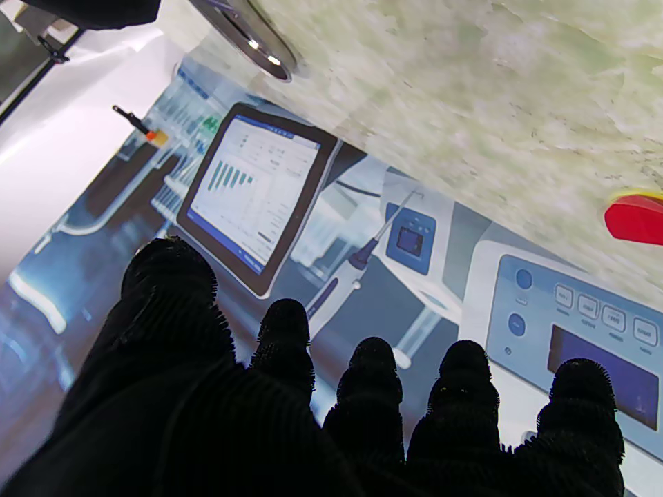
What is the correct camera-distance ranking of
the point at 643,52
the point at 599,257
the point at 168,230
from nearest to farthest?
1. the point at 643,52
2. the point at 599,257
3. the point at 168,230

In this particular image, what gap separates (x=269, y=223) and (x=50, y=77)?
0.88 m

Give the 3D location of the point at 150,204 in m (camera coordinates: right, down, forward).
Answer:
(-0.448, -0.110, 0.975)

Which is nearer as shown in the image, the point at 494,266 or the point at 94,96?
the point at 494,266

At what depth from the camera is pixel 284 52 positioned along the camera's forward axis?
17.64 inches

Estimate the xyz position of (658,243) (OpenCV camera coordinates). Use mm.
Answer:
(242, -4, 261)

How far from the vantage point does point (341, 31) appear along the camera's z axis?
0.33 metres

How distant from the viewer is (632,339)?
469mm

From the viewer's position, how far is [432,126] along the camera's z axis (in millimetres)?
385

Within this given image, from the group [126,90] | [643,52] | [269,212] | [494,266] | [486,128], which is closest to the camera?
[643,52]

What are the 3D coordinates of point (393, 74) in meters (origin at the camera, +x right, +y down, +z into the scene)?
(0.057, -0.159, 0.342)

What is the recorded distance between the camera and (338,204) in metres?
0.74

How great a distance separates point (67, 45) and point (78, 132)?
0.27 meters

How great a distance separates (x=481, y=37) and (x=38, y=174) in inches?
60.84

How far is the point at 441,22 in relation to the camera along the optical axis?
0.24 metres

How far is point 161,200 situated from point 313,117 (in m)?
0.49

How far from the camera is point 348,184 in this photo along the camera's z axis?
750 mm

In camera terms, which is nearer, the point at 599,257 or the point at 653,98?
the point at 653,98

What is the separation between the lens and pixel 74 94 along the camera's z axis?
47.91 inches

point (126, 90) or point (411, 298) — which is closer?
point (411, 298)

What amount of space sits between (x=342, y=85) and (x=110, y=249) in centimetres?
78.3

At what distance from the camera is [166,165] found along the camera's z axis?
1.01m

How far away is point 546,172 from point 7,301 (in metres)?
1.28
